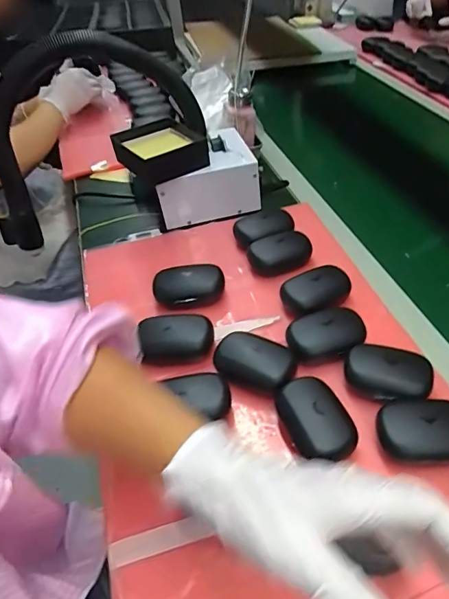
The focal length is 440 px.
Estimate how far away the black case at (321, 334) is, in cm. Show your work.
Endpoints: (289, 347), (363, 321)
True span ≈ 8.7 cm
Apparent span = √((363 - 289)² + (347 - 321)²) = 78 px
Depth = focal length × true span / apparent span = 440 × 8.7 / 78 = 49.1 cm
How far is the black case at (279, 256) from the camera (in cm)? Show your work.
Endpoints: (249, 262), (311, 244)
True span ≈ 8.9 cm
Apparent span = √((311 - 249)² + (262 - 244)²) = 65 px
Depth = focal length × true span / apparent span = 440 × 8.9 / 65 = 60.2 cm
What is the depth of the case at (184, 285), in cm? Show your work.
Endpoints: (152, 290), (225, 283)
True span ≈ 9.2 cm
Apparent span = √((225 - 152)² + (290 - 283)²) = 73 px
Depth = focal length × true span / apparent span = 440 × 9.2 / 73 = 55.5 cm
